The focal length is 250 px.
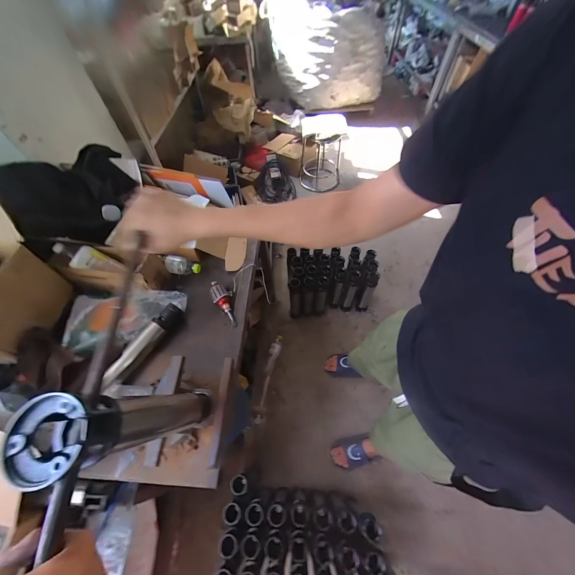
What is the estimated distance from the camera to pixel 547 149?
23.0 centimetres

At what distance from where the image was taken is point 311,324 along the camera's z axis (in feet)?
5.216

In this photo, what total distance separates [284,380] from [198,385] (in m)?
0.763

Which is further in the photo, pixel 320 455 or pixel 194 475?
pixel 320 455

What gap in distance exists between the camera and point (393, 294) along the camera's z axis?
1740mm

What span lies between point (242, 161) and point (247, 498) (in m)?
2.674

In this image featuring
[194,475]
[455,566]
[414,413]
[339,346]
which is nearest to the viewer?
[414,413]

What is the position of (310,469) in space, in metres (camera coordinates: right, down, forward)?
(0.105, 0.844, 1.156)

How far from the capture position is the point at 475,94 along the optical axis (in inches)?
9.03

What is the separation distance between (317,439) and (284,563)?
0.486 meters

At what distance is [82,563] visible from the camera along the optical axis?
20.3 centimetres

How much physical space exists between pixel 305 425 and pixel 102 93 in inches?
89.04

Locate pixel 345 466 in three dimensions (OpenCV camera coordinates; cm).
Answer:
(27.2, 83.7, 116.8)

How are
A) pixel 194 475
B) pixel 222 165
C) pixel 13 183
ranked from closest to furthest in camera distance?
1. pixel 194 475
2. pixel 13 183
3. pixel 222 165

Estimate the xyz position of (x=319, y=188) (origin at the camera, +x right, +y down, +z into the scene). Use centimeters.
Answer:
(31.0, -95.1, 238.9)

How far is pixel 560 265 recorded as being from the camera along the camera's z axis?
18.0 cm

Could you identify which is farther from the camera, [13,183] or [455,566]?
[455,566]

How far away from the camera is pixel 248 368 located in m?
1.414

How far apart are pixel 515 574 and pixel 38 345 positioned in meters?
1.742

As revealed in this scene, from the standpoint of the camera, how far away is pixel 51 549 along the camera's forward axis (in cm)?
20.1

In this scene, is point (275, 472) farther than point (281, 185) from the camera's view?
No

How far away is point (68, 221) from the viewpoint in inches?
32.47

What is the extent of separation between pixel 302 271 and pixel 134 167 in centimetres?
89.9
